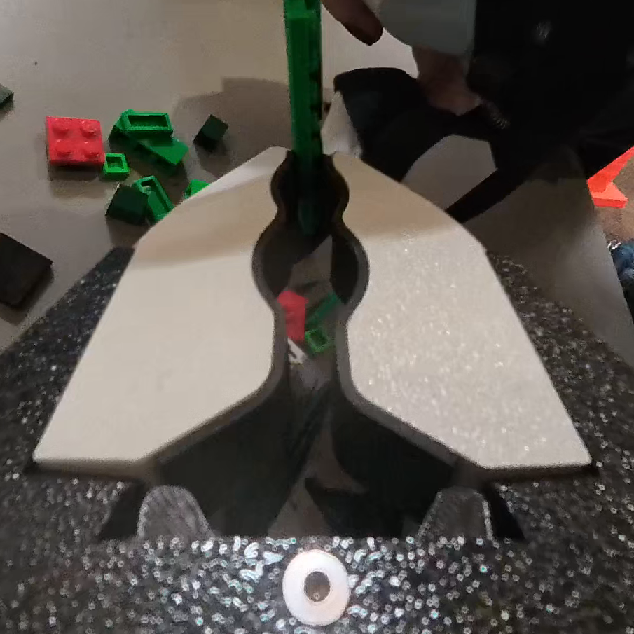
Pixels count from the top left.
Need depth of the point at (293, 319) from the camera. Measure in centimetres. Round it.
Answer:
19
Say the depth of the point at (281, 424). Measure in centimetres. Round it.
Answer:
8
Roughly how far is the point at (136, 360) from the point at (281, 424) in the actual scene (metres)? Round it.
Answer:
0.02
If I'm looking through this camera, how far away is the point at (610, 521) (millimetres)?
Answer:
65
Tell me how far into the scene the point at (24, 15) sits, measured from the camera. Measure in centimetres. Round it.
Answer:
18
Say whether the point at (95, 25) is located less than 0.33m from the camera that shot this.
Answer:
yes
